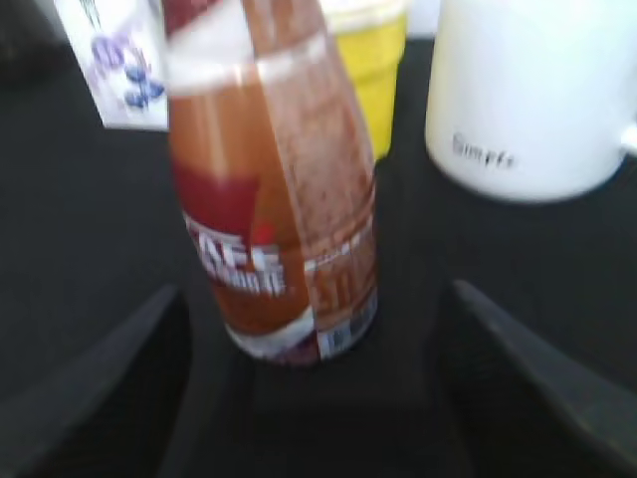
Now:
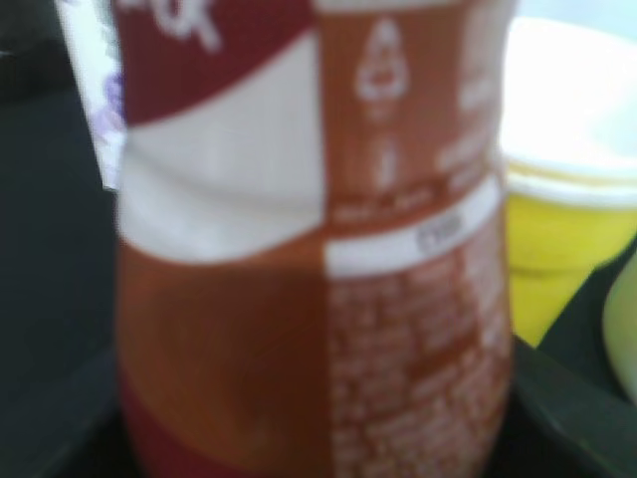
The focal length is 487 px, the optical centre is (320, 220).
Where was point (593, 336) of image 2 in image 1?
[421, 131]
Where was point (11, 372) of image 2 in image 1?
[81, 204]
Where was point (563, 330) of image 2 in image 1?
[403, 132]
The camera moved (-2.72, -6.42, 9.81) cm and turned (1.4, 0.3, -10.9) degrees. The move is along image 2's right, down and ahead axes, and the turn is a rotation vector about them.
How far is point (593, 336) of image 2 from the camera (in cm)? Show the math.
Same point in image 1: (421, 131)
Lens distortion: small
Without the rotation = (421, 131) rotated by (-1.4, -0.3, 10.9) degrees = (432, 164)
Disparity in y = 164 - 336 = -172 px
Pixels from centre = 164 - 220 = -56 px
Depth = (focal length * move down - pixels from centre * move ahead) / disparity = (487 * (-6.42) - (-56) * 9.81) / (-172) = (-3126.54 - (-549.36)) / (-172) = -2577.18 / (-172) = 15.0 cm
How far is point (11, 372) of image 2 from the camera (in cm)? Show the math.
Same point in image 1: (81, 204)
Lens distortion: small
Without the rotation = (81, 204) rotated by (-1.4, -0.3, 10.9) degrees = (84, 171)
Disparity in y = 171 - 372 = -201 px
Pixels from centre = 171 - 220 = -49 px
Depth = (focal length * move down - pixels from centre * move ahead) / disparity = (487 * (-6.42) - (-49) * 9.81) / (-201) = (-3126.54 - (-480.69)) / (-201) = -2645.85 / (-201) = 13.2 cm
